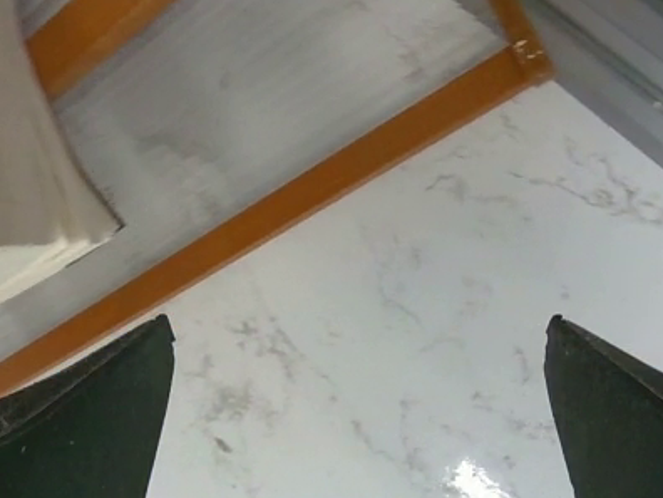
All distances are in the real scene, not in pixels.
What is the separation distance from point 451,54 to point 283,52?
9.8cm

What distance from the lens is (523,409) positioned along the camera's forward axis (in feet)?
1.032

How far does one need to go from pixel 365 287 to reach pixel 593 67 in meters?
0.157

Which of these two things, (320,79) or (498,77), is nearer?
(498,77)

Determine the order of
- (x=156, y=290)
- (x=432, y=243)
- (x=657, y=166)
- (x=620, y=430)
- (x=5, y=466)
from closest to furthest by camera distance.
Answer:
1. (x=5, y=466)
2. (x=620, y=430)
3. (x=657, y=166)
4. (x=432, y=243)
5. (x=156, y=290)

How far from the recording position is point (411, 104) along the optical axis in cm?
33.5

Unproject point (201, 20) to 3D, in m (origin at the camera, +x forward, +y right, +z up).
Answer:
(0.395, -0.077, 0.136)

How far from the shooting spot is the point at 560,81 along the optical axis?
0.304 m

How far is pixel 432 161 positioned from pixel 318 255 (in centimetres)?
8.2

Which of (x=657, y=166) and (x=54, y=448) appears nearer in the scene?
(x=54, y=448)

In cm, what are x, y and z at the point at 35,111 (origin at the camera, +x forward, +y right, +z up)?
(22.4, -9.9, 4.6)

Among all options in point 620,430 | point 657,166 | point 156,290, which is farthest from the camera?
point 156,290

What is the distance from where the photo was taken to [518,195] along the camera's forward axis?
31.3 centimetres

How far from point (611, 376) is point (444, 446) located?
9.43 inches

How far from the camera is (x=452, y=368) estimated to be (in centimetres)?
33.0

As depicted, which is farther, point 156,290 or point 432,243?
point 156,290

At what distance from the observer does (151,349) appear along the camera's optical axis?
0.137 metres

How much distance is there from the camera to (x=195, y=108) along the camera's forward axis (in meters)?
0.399

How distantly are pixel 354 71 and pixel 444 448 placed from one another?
0.667 feet

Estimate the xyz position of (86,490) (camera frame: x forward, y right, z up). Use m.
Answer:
(0.106, -0.039, -0.038)

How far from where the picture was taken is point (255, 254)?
382mm

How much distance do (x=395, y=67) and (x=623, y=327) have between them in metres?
0.171

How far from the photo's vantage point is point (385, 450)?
1.142ft
